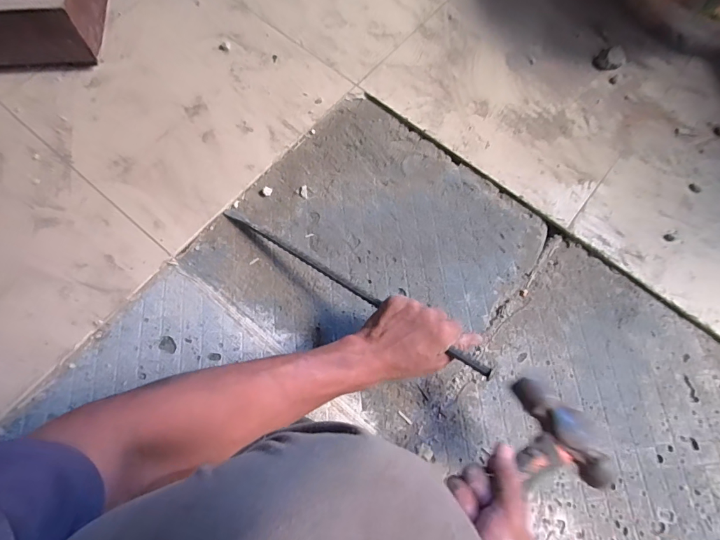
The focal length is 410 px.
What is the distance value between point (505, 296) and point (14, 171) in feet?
2.37

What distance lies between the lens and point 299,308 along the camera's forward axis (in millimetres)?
547

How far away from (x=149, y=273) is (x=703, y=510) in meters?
0.75

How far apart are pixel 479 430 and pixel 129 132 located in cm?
64.8

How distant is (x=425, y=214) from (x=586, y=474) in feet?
1.20

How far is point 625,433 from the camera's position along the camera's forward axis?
0.52m

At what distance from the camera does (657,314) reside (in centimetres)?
57.6

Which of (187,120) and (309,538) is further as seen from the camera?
(187,120)

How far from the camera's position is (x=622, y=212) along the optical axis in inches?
24.28

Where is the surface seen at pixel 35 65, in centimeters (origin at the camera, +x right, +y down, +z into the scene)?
(-51.1, -32.1, 62.2)

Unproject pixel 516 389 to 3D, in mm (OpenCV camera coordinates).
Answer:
(165, 126, 438)

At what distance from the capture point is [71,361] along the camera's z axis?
19.74 inches

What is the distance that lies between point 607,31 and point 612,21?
0.02 metres

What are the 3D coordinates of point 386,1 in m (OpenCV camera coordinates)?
(0.046, -0.472, 0.720)

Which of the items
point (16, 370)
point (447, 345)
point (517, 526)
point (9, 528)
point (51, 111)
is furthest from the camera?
point (51, 111)

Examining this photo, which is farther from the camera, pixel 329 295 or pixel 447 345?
pixel 329 295

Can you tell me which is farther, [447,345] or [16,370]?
[16,370]

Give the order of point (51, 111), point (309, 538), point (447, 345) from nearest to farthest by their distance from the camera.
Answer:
point (309, 538) < point (447, 345) < point (51, 111)

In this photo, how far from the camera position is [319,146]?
629 millimetres

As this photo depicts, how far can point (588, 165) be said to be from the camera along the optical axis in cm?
63.4

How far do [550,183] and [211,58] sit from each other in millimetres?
573

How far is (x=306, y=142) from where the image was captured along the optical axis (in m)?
0.63

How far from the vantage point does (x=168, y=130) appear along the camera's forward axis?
610mm
